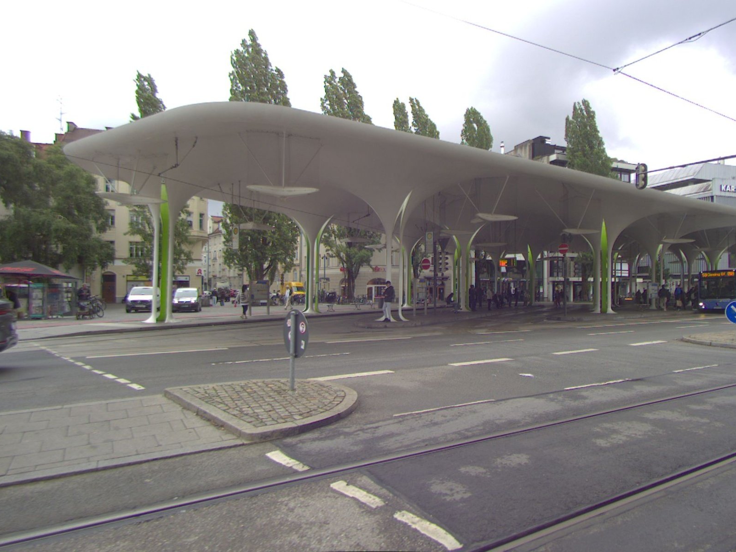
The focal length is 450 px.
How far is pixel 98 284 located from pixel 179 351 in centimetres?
5186

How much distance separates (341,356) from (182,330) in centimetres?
878

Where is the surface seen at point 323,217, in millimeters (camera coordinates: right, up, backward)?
(-2814, 3572, -29035)

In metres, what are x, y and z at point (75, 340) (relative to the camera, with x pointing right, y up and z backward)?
(-7.98, -1.69, -12.48)

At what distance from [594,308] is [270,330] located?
22154 mm

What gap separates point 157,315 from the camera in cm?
2119

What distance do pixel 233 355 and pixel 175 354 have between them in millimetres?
1316

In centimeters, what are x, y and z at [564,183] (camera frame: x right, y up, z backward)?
(1156, 522, -2643)

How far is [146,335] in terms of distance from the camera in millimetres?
14039

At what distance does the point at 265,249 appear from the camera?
160 ft

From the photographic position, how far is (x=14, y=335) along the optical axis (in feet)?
25.8

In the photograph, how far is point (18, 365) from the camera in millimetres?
8211

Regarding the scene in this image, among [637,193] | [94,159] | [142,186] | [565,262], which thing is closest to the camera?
[94,159]

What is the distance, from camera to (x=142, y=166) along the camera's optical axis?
19.1 meters

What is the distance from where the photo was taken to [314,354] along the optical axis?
9.24 m

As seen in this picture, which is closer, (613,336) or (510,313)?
(613,336)

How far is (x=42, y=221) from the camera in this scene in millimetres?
38421

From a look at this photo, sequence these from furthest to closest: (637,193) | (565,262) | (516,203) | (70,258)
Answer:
(70,258)
(516,203)
(565,262)
(637,193)

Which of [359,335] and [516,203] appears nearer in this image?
[359,335]

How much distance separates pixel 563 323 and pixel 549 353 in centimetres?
1069

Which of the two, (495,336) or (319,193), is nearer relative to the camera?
(495,336)

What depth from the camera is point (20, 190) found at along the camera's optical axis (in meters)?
40.9

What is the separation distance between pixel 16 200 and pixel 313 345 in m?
43.3
